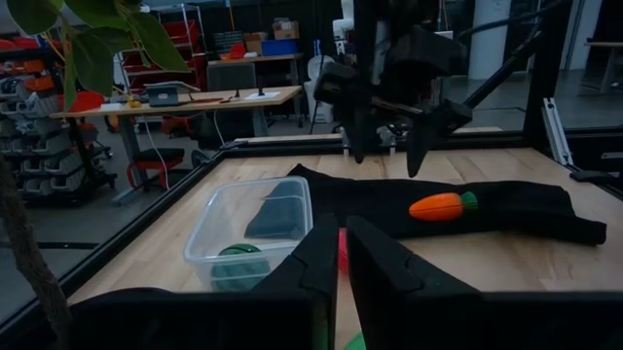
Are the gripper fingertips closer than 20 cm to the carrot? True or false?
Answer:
false
